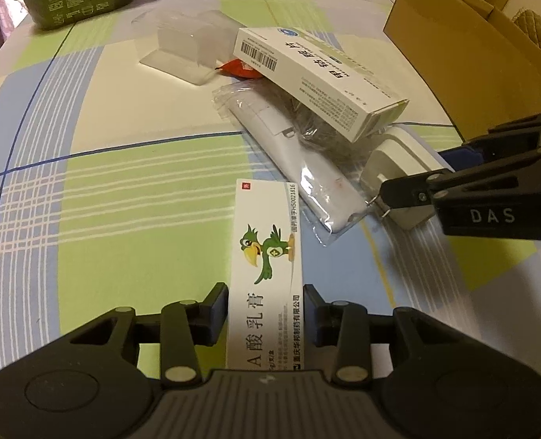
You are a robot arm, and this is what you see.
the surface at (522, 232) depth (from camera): 8.0 centimetres
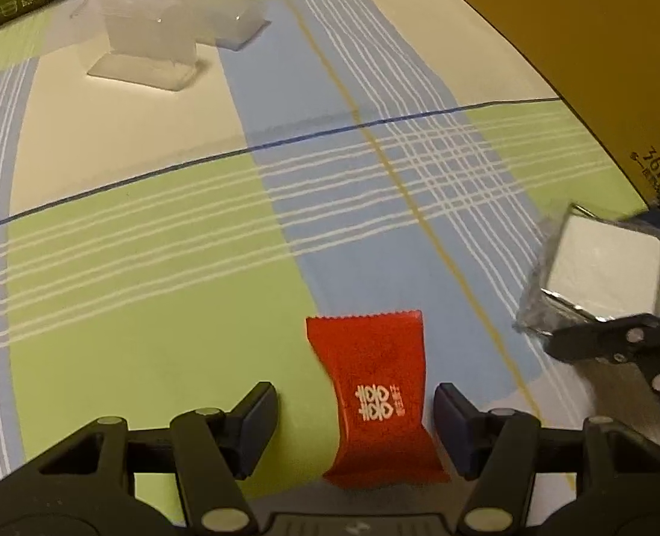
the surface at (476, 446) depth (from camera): 10.8 centimetres
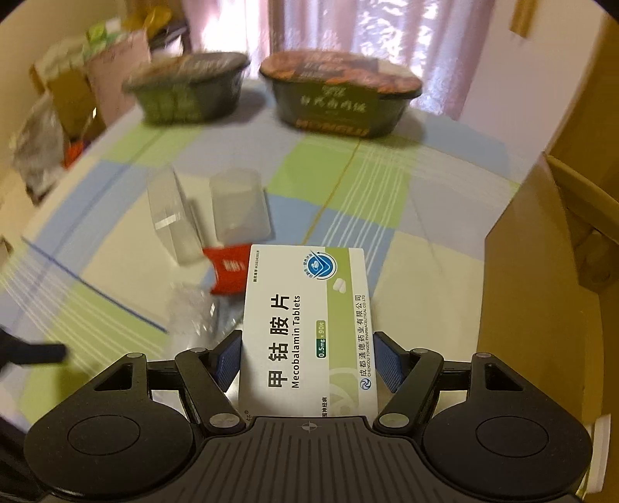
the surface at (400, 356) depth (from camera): 9.9 centimetres
